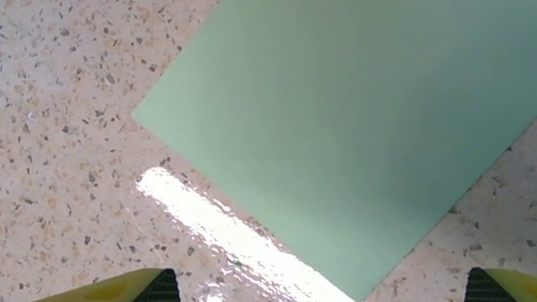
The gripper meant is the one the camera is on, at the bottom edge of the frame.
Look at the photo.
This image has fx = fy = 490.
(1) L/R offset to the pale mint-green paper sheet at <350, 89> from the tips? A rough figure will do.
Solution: Close to 1 cm to the right.
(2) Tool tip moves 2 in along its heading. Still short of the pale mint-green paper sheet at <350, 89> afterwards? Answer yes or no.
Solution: Yes
